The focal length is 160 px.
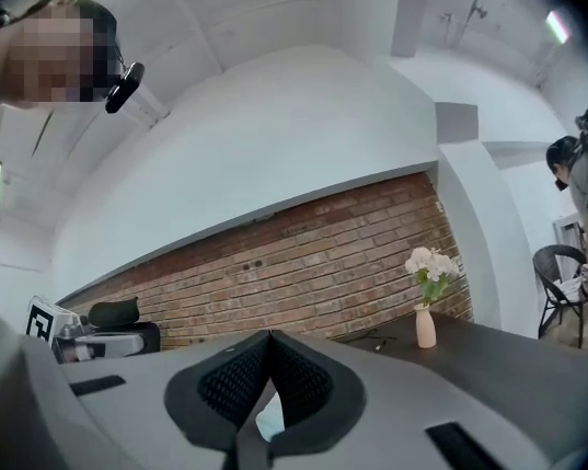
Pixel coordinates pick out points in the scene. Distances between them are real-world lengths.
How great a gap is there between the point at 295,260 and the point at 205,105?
1403 mm

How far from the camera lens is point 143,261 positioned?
0.867 m

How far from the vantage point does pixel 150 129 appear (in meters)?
1.141

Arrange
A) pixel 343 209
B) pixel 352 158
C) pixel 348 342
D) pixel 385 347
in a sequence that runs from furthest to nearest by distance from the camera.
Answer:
pixel 343 209, pixel 352 158, pixel 348 342, pixel 385 347

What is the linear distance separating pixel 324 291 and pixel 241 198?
60.4 centimetres

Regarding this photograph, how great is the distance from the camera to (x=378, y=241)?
77.9cm

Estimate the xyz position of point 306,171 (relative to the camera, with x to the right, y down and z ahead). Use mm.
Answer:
(60, -300, 765)

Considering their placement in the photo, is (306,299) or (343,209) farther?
(343,209)

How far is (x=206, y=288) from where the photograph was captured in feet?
2.728

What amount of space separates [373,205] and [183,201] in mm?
1055

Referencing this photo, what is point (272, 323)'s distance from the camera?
2.442 ft

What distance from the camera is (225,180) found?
0.821 m

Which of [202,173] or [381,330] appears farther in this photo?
[202,173]

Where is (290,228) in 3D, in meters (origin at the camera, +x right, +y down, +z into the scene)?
(-0.017, -0.034, 0.852)

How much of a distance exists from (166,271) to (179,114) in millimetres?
1365

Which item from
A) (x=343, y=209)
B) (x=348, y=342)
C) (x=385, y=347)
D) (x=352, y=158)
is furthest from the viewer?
(x=343, y=209)

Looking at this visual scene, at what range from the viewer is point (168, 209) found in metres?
0.843

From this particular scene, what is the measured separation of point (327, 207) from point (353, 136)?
39.3cm

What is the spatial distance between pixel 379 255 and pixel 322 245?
28.1 cm

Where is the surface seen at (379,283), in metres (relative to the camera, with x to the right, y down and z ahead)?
(0.409, 0.221, 0.731)

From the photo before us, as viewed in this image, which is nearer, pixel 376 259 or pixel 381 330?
pixel 381 330

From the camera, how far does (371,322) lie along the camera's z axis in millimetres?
690

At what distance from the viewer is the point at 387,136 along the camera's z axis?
2.476 ft
